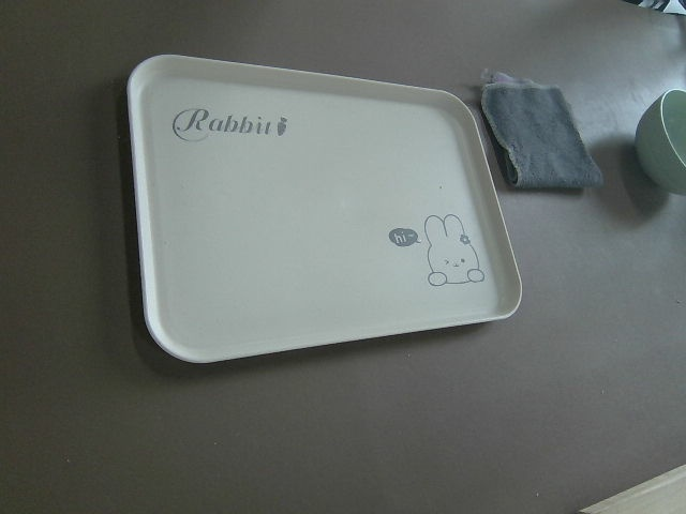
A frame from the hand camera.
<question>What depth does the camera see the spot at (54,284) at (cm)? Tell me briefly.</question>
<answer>The depth is 28.7 cm.</answer>
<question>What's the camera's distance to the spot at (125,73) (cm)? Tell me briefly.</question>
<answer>Estimated at 34.7 cm.</answer>
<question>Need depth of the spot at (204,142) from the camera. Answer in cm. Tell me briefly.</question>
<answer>Depth: 35.3 cm.</answer>
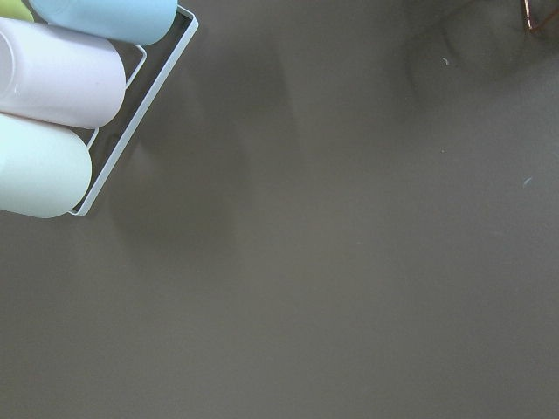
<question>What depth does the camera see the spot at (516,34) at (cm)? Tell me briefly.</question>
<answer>The depth is 38.7 cm.</answer>
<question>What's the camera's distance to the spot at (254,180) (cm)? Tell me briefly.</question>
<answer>Estimated at 39.5 cm.</answer>
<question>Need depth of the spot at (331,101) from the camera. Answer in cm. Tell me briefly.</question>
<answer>Depth: 39.5 cm.</answer>
